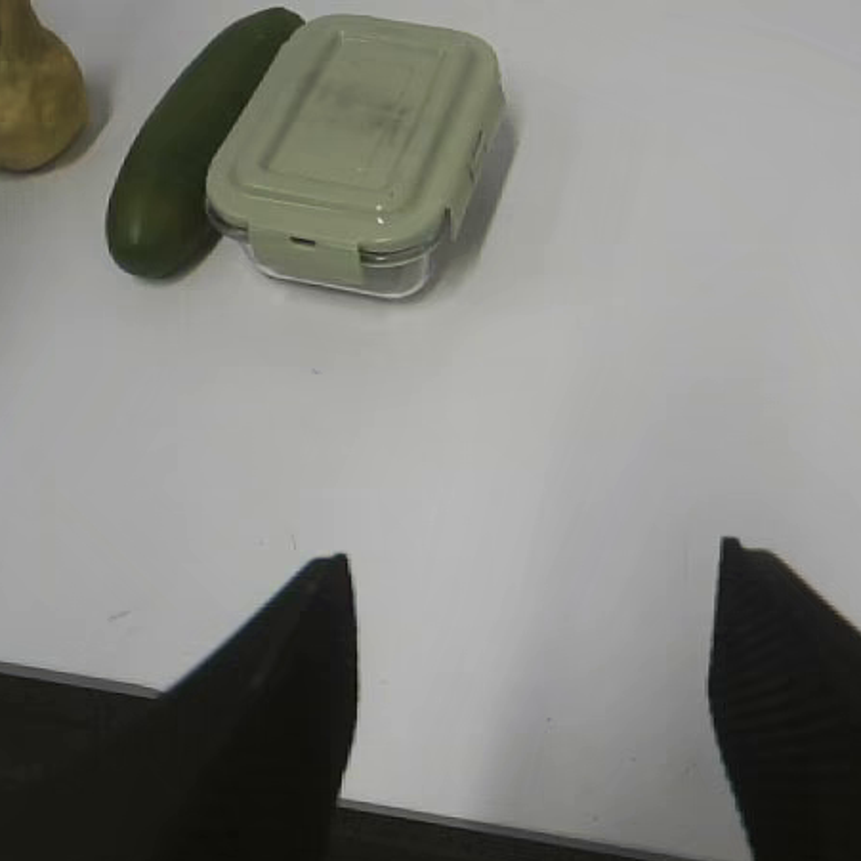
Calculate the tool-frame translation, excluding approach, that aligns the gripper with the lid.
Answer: Left: 2.9 inches; up: 0.5 inches.
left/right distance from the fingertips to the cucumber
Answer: Left: 6.3 inches.
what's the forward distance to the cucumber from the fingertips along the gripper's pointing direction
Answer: 12.4 inches.
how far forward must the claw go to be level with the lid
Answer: 12.3 inches.
